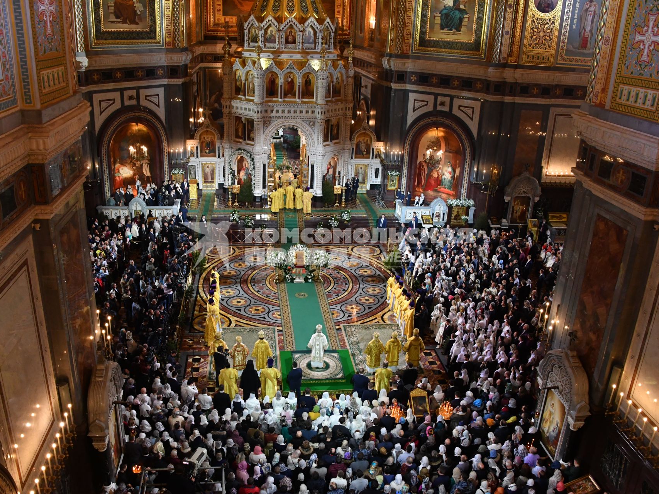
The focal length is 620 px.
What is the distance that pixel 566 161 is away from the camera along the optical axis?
82.8ft

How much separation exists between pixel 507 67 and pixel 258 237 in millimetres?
11485

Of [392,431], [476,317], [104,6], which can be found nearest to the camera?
[392,431]

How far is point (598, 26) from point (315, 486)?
9.58 m

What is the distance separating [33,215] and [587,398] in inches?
371

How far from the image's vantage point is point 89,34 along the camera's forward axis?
23.2m

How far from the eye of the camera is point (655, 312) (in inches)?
394

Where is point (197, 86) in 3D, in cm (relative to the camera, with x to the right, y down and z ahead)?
(-721, -876, 3404)

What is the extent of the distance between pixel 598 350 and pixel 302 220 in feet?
53.2

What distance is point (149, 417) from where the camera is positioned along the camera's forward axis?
1200 centimetres

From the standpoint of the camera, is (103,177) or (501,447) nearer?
(501,447)

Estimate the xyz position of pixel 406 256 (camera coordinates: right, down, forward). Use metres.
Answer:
(2.57, 0.33, 20.94)

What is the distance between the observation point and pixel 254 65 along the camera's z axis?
88.8ft

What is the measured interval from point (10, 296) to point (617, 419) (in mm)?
9641

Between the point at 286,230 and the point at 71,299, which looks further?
the point at 286,230

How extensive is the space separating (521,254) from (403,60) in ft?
35.2

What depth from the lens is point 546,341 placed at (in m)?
13.9

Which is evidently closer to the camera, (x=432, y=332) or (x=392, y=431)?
(x=392, y=431)

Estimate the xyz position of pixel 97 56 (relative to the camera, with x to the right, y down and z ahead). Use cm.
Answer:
(-877, -720, 2350)

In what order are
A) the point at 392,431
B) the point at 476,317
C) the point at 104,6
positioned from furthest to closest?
the point at 104,6, the point at 476,317, the point at 392,431

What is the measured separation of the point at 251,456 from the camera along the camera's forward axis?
11154mm

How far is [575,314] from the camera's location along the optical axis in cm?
1180

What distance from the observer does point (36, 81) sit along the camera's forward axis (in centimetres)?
832
